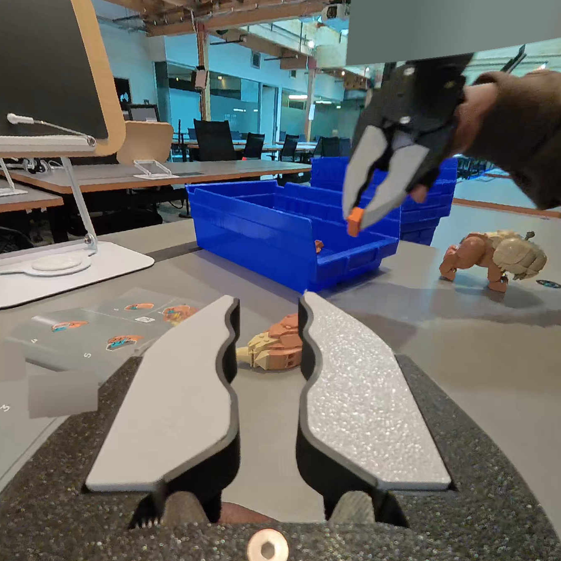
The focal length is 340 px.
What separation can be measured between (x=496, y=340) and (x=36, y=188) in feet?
6.884

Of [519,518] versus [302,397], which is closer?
[519,518]

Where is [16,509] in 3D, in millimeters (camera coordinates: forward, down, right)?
(53, 40, -46)

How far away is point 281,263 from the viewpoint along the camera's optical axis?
0.460 meters

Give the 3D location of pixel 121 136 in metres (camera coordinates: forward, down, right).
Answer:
(0.561, -0.224, -0.255)

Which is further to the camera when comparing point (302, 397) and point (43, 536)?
point (302, 397)

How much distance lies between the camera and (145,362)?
0.089 meters

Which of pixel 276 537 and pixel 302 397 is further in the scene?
pixel 302 397

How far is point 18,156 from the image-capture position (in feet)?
1.454

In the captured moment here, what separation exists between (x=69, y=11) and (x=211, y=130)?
2.934m

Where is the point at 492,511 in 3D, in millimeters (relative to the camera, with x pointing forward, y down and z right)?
(55, 40, 37)

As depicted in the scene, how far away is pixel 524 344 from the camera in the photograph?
1.208 ft

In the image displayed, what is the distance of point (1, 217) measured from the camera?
145.2cm

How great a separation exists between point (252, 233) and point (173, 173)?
74.66 inches

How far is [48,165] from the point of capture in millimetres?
1909

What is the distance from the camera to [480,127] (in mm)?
383

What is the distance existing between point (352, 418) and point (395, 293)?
16.87 inches

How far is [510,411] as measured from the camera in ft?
0.879

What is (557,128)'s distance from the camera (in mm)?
386

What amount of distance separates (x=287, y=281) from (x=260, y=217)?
9.2cm

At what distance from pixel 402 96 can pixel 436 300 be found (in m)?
0.251
